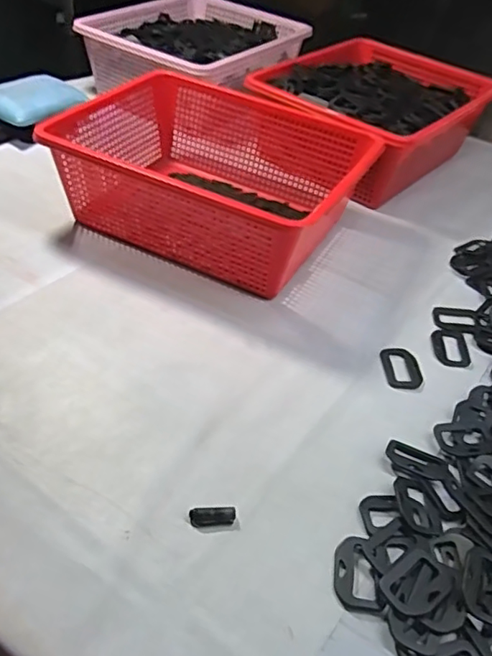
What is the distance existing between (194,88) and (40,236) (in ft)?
1.138

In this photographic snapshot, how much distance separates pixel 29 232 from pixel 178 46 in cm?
50.3

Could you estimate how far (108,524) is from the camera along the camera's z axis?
1.463 ft

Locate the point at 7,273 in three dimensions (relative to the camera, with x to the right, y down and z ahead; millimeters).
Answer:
(-294, -65, 679)

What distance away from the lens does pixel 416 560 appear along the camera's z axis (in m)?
0.444

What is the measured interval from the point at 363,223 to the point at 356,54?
18.21 inches

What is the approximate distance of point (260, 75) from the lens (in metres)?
0.955

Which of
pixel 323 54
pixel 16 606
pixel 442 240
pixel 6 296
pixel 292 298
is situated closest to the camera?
pixel 16 606

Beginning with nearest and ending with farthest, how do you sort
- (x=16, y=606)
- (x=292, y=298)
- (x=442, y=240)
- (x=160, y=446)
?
(x=16, y=606)
(x=160, y=446)
(x=292, y=298)
(x=442, y=240)

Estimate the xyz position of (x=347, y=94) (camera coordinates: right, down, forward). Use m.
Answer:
(0.160, -0.367, 0.946)

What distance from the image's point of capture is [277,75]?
953 millimetres

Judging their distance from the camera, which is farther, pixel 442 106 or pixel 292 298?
pixel 442 106

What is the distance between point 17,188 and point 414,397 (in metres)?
0.644

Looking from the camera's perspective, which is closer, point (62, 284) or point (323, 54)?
point (62, 284)

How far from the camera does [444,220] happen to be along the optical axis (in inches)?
36.61

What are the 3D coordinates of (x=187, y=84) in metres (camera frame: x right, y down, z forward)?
(-0.092, -0.372, 0.906)

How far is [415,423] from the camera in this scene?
0.580 meters

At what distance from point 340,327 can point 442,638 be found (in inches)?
14.67

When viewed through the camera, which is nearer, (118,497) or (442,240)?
(118,497)

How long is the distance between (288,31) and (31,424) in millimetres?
1007

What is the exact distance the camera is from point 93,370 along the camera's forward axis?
0.580 meters

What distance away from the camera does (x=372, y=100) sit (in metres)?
0.948

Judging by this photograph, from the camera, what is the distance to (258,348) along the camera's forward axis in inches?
25.25
